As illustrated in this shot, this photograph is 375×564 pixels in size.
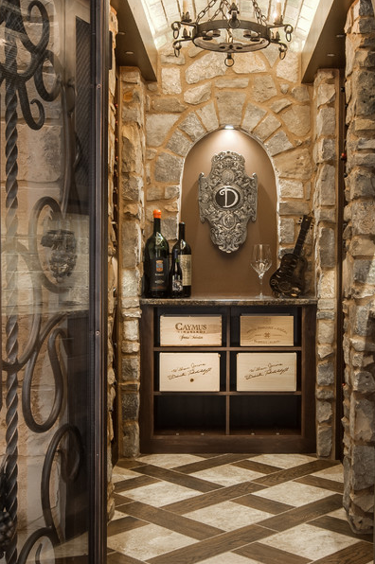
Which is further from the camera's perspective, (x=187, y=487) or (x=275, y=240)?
(x=275, y=240)

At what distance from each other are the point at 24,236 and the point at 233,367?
10.5 feet

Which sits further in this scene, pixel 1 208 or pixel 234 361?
pixel 234 361

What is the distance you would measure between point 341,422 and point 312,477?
0.44 m

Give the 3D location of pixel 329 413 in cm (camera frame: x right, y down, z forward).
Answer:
(83, 77, 423)

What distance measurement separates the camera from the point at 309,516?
132 inches

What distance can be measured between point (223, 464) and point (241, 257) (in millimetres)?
1371

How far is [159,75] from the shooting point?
15.4 feet

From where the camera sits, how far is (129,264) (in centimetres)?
430

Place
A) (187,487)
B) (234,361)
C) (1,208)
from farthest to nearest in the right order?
(234,361) → (187,487) → (1,208)

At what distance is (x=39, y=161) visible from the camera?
4.76ft

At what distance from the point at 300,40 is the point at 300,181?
91 centimetres

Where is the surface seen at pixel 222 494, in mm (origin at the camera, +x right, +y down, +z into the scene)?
(176, 1073, 3665)

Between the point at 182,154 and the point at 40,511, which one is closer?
the point at 40,511

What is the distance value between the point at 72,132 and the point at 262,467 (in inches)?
116

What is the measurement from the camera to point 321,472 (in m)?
4.01

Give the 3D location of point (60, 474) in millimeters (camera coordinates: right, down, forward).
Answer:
(-268, 406, 1545)

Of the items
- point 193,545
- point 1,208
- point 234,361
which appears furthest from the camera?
point 234,361

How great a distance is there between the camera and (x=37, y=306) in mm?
1436

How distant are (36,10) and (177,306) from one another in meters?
3.07

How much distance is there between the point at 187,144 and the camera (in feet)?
15.5

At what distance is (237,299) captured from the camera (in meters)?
4.39

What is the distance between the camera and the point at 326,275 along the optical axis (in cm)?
423
